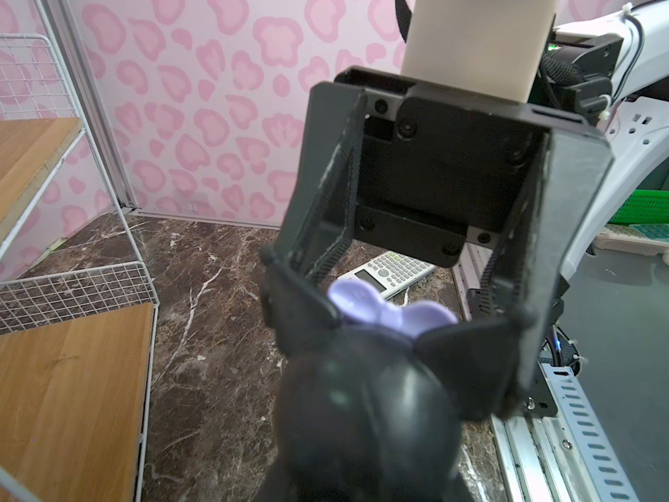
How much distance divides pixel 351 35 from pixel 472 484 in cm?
62.8

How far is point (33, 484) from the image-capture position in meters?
0.33

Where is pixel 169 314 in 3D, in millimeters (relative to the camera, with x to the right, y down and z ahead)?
(-234, 85, 497)

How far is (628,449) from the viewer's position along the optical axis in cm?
33.4

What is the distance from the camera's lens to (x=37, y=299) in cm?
51.7

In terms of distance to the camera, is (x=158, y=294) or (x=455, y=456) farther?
(x=158, y=294)

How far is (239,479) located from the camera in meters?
0.33

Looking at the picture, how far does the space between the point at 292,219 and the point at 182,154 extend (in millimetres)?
721

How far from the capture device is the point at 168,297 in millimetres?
522

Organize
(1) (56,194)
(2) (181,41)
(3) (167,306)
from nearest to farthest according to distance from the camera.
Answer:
1. (3) (167,306)
2. (2) (181,41)
3. (1) (56,194)

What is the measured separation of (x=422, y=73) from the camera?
12.3 cm

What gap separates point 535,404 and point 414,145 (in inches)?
15.17

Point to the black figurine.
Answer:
(363, 415)

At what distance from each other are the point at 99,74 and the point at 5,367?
50.6 cm

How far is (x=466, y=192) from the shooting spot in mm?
124

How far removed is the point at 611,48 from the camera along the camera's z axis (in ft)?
0.65

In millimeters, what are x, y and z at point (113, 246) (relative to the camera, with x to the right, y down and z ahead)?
(-391, -9, 619)

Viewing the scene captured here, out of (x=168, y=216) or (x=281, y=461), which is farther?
(x=168, y=216)
